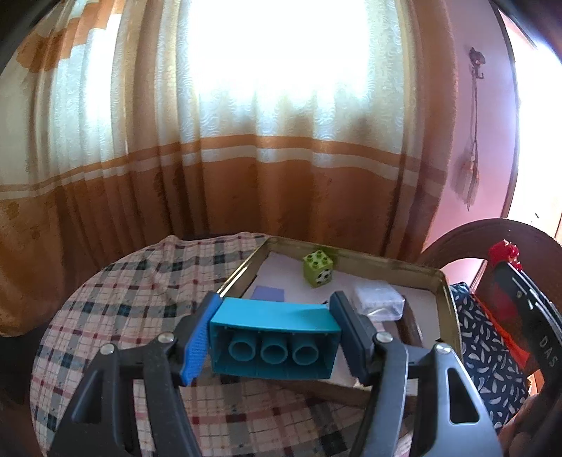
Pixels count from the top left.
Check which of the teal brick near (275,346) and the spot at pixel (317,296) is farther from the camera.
the spot at pixel (317,296)
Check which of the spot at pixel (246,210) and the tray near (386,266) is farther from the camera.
the spot at pixel (246,210)
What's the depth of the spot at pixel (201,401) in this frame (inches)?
6.6 inches
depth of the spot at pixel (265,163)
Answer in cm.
49.6 centimeters
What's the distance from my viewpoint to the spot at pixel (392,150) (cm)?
42.0 centimeters
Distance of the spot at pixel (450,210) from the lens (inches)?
21.4 inches
